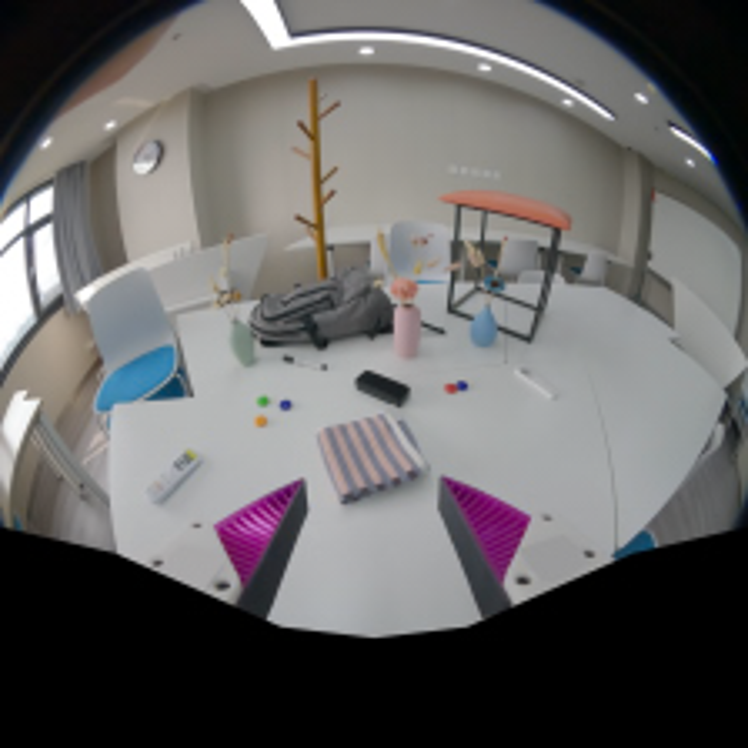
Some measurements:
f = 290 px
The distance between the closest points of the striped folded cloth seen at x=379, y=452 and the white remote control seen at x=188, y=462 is 0.27 metres.
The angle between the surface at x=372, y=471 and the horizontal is 4 degrees.
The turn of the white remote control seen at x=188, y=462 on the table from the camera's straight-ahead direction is 27 degrees.
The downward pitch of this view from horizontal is 38 degrees.
